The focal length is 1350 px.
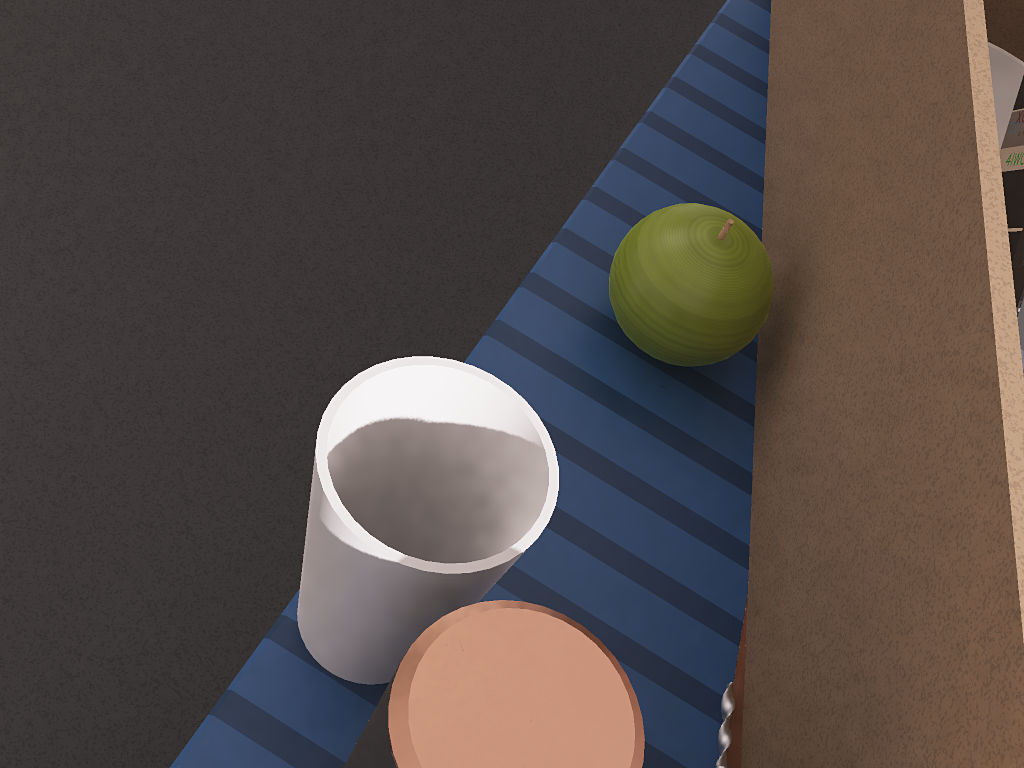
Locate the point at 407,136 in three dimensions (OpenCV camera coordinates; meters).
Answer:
(-0.141, -0.335, 1.822)

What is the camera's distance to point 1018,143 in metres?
0.523

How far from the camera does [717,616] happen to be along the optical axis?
19.88 inches

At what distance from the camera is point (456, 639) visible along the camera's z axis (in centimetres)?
33.7

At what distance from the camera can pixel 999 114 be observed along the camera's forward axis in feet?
2.303

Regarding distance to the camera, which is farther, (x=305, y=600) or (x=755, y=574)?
(x=755, y=574)

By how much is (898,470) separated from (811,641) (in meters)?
0.068

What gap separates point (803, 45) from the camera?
64.3 cm

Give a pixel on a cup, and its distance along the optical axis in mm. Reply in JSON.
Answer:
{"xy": [422, 497], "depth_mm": 446}

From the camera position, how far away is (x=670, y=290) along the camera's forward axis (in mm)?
521

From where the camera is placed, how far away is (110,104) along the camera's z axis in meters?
1.710

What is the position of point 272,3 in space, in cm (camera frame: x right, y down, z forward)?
(-33.7, -53.5, 189.1)

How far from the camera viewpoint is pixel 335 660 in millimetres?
440

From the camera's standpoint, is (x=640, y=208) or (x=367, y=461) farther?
(x=640, y=208)

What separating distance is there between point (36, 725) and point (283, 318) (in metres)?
0.550

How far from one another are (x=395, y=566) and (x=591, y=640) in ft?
0.185

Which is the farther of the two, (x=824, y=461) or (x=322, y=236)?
(x=322, y=236)

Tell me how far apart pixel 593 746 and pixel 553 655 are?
2.5cm
